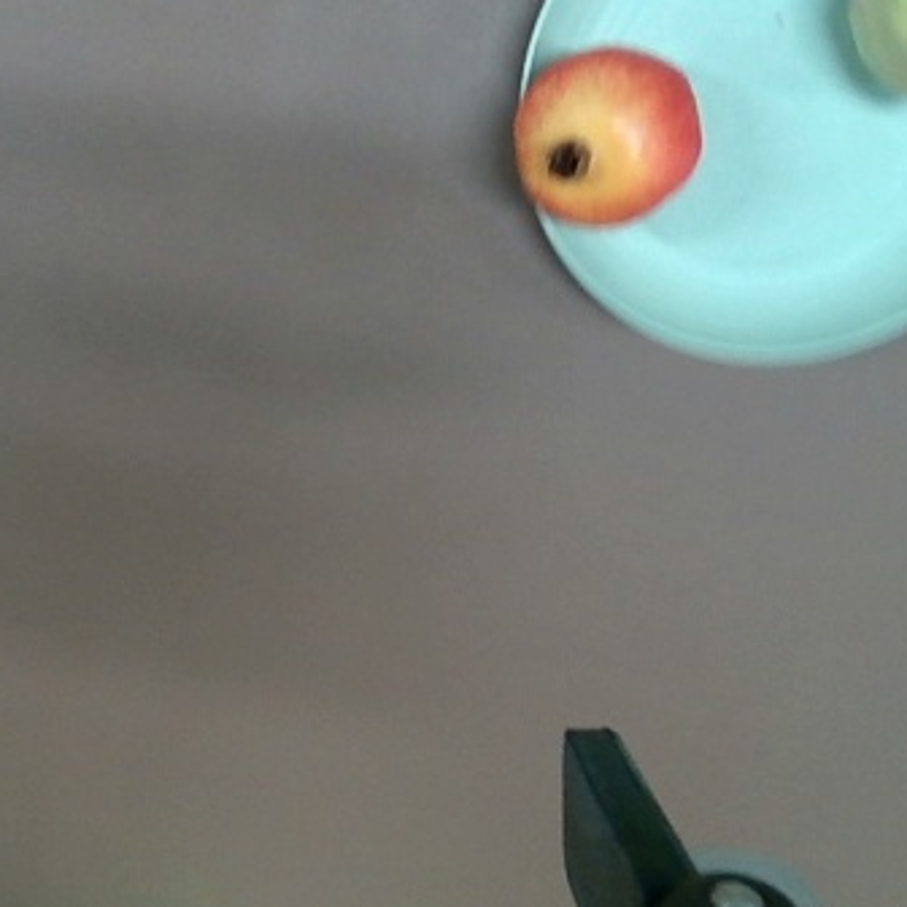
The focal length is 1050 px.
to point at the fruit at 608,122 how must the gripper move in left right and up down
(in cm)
right by 12.8 centimetres; up by 12.8 centimetres
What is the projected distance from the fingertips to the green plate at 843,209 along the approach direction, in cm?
about 31.8 centimetres
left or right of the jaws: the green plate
right
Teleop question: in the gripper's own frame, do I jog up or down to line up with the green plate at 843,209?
up
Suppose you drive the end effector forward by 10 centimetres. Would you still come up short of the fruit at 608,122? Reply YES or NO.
YES
